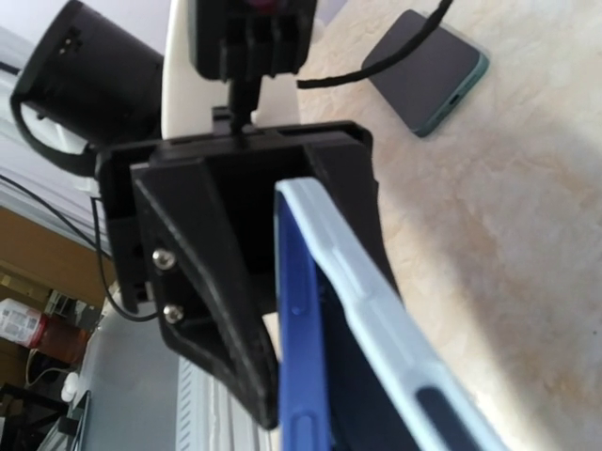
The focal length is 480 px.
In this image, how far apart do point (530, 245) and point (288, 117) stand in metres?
0.13

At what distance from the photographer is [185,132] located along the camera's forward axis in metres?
0.19

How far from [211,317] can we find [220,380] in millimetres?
27

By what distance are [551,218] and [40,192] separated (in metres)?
0.75

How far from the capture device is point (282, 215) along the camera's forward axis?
0.408 ft

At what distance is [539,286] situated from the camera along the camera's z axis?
0.19m

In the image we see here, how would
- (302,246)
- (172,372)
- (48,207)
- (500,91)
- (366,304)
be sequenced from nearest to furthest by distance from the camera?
(366,304) → (302,246) → (500,91) → (172,372) → (48,207)

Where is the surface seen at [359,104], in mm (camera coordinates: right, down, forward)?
(56, -107, 415)

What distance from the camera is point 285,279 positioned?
0.333 ft

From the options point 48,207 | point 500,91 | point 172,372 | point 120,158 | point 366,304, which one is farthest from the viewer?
point 48,207

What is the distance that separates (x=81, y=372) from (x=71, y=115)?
0.79 meters

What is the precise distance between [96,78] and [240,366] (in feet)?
0.49

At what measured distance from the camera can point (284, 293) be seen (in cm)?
9.7

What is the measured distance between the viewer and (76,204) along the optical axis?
0.75m

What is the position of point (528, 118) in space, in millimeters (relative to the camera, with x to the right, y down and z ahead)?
(126, -58, 242)

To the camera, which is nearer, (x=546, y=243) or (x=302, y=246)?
(x=302, y=246)

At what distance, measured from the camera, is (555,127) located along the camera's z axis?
223mm

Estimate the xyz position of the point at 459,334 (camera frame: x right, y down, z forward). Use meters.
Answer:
(0.078, 0.052, 0.219)

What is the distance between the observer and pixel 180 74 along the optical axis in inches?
7.18

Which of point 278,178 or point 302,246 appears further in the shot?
point 278,178

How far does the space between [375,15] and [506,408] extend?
42.0cm

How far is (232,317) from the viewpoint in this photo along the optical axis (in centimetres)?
10.9

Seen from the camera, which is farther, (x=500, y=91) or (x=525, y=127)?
(x=500, y=91)
